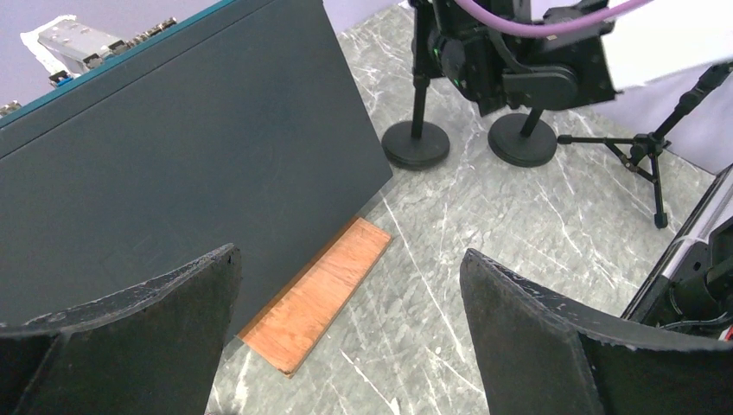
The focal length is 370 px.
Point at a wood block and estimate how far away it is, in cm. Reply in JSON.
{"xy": [283, 333], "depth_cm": 44.8}
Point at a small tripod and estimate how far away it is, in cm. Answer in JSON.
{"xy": [650, 143], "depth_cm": 53.9}
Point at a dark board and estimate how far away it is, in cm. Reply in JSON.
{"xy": [214, 129], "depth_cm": 35.7}
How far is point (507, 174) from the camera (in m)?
0.59
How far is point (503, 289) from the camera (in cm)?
10.6
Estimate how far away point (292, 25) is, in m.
0.39
